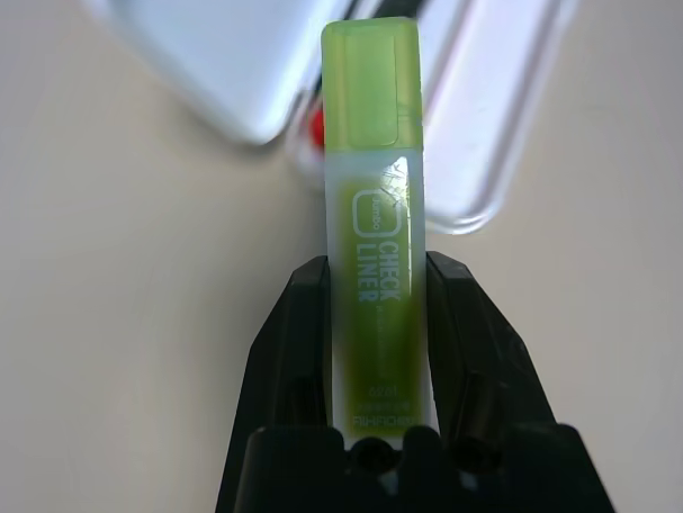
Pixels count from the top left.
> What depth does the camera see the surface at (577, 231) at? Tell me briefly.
I'd say 6.9 in.
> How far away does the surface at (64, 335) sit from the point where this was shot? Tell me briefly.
The surface at (64, 335) sits about 7.2 in away.
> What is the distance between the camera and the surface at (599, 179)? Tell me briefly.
7.1 in.
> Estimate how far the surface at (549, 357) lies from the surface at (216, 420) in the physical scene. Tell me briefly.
5.1 in
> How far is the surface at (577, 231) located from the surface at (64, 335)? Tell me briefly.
Estimated: 8.3 in.
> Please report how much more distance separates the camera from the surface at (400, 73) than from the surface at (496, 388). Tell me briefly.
The surface at (400, 73) is 1.2 in farther back.
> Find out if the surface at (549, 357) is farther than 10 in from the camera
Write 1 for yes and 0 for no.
0
